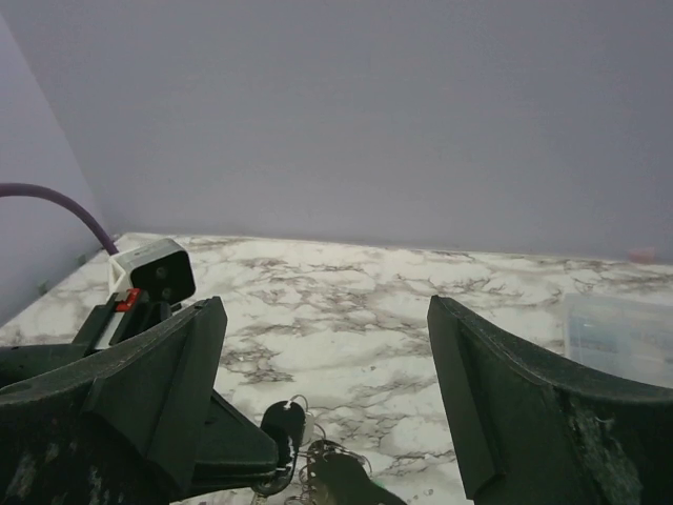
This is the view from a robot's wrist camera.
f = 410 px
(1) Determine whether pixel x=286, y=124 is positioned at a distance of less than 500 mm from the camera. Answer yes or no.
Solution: no
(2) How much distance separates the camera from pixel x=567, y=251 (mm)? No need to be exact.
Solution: 695 mm
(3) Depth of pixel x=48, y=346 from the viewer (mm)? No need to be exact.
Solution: 213 mm
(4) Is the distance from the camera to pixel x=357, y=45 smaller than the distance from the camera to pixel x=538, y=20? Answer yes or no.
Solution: no
